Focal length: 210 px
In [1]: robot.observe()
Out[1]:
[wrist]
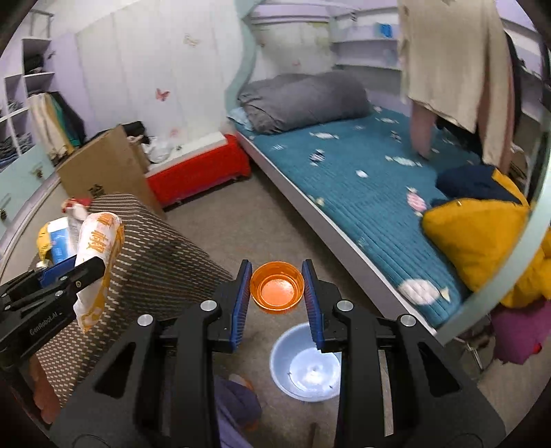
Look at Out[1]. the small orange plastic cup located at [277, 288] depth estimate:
117 mm.
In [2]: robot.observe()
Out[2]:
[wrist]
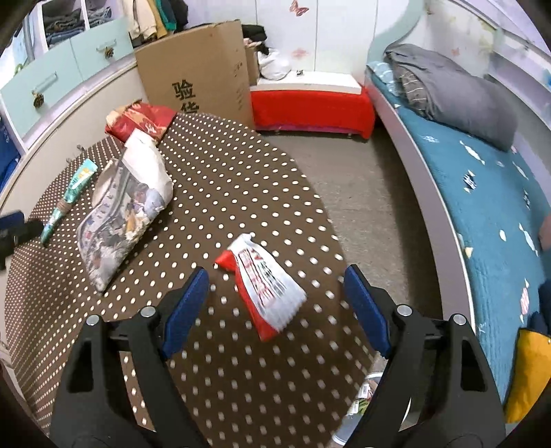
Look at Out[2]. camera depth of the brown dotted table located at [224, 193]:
179 mm.
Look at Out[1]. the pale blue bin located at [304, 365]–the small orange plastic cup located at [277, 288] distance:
747 mm.
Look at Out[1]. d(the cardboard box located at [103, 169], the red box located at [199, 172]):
739 mm.
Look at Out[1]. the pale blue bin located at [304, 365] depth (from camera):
637 mm.
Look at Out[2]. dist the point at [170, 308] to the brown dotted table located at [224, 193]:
119 mm.
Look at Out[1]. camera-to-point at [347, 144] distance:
1015 mm.
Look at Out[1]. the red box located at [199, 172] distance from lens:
1498 mm.
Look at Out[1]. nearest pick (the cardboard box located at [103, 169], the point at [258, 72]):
The cardboard box located at [103, 169].
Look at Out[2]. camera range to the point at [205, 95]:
813 mm.
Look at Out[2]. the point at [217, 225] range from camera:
160 mm.
